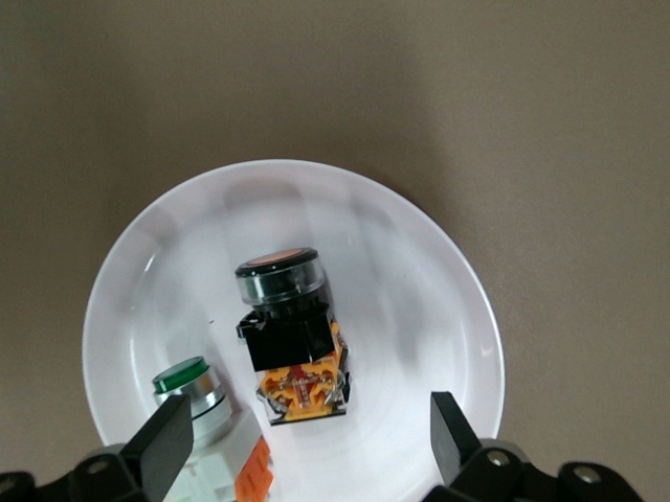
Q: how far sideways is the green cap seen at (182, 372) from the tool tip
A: 5.5 cm left
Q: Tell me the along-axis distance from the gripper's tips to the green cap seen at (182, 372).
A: 0.8 cm
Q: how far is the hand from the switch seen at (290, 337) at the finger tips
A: 2.8 cm
